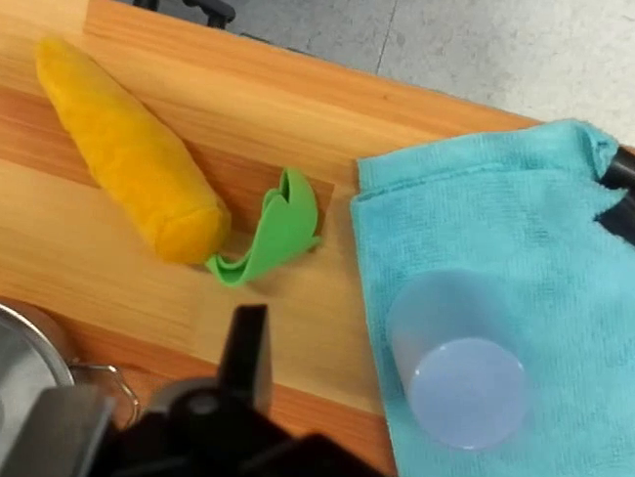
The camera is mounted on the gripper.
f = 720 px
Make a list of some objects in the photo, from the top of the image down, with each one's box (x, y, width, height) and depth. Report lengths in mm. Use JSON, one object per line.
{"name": "yellow plush carrot", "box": [36, 37, 195, 227], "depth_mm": 266}
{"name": "green cloth", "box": [206, 168, 113, 118], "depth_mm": 268}
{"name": "translucent plastic cup", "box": [387, 270, 142, 180], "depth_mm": 232}

